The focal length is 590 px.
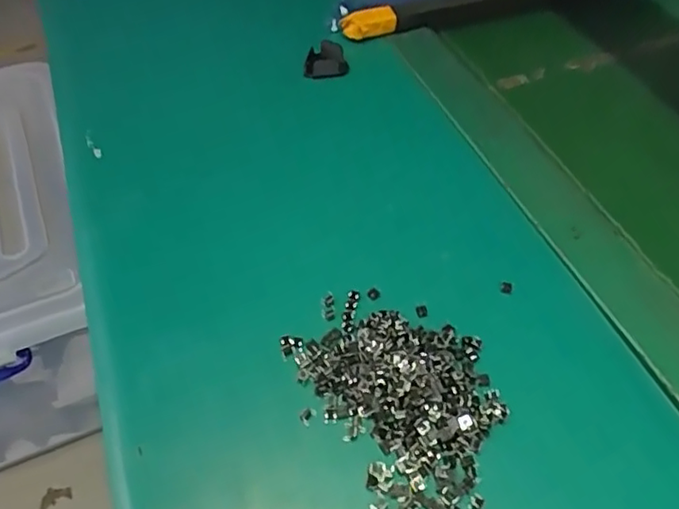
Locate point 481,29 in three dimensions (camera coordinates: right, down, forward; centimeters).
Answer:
(14.7, -23.3, 61.1)

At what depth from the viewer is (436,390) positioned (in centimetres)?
32.3

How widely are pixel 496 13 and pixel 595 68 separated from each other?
0.115 m

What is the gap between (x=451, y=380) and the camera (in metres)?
0.329

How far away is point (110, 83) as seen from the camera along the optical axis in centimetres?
89.2

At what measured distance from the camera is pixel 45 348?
97.4cm

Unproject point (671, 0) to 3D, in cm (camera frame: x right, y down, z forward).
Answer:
(36.2, -27.8, 64.4)

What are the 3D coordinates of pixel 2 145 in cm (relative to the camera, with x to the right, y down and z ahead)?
(-61.7, -20.0, 108.1)

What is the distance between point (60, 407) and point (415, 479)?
85.2cm

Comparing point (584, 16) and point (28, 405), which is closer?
point (584, 16)

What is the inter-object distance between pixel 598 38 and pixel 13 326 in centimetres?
78.9

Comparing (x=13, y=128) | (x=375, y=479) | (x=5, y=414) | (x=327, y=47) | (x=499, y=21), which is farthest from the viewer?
(x=13, y=128)

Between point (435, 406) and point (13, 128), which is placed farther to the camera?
point (13, 128)

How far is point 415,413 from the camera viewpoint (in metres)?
0.318

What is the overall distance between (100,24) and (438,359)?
65.1 centimetres

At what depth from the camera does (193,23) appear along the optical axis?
2.627 feet

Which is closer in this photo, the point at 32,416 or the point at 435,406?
the point at 435,406

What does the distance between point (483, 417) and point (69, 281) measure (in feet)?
2.171

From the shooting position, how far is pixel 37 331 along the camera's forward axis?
0.778m

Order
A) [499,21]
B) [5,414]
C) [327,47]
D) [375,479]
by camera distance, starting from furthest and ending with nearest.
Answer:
[5,414] > [499,21] > [327,47] > [375,479]

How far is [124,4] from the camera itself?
0.717 metres

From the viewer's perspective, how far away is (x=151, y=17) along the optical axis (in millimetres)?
763

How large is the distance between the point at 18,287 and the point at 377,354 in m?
0.643
